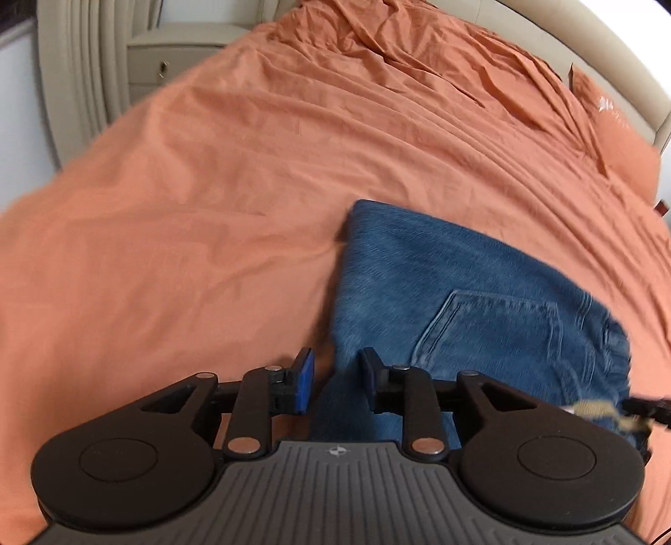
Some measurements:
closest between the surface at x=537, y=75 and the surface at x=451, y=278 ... surface at x=451, y=278
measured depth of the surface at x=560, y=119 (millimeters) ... 633
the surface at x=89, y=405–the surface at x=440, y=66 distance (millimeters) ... 803
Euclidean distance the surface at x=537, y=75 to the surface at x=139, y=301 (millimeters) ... 987
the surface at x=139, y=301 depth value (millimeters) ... 151
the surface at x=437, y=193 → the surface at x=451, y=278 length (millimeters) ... 125
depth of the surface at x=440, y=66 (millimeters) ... 566
